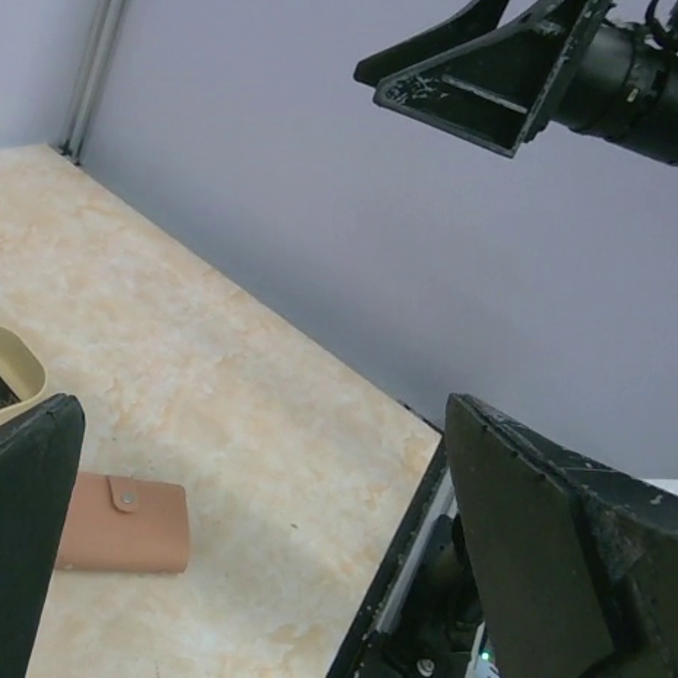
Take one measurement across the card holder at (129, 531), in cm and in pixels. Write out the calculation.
True size ~ 7.0 cm
Edges: (122, 570), (126, 478)
Size in pixels = sqrt((126 - 122)**2 + (570 - 478)**2) = 92 px
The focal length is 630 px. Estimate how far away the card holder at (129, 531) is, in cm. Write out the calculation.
Depth = focal length * true size / size in pixels = 630 * 7.0 / 92 = 47.9 cm
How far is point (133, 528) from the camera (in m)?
0.482
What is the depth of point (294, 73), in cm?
80.2
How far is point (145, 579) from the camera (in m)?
0.480
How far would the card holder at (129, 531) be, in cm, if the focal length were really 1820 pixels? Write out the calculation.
Depth = focal length * true size / size in pixels = 1820 * 7.0 / 92 = 138.5 cm
